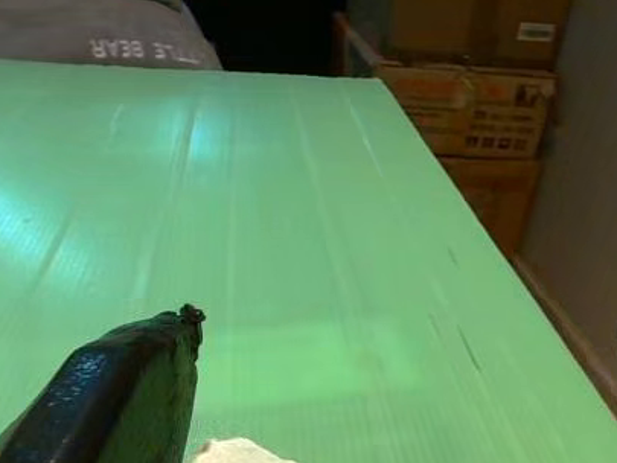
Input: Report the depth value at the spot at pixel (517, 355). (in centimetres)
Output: 22.5 cm
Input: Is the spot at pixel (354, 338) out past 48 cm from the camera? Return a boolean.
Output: false
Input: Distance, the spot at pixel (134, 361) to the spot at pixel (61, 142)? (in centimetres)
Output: 33.6 cm
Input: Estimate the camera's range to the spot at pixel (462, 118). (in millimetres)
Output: 939 mm
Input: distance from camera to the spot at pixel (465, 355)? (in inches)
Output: 8.8 in
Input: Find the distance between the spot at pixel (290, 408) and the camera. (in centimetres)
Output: 19.4 cm
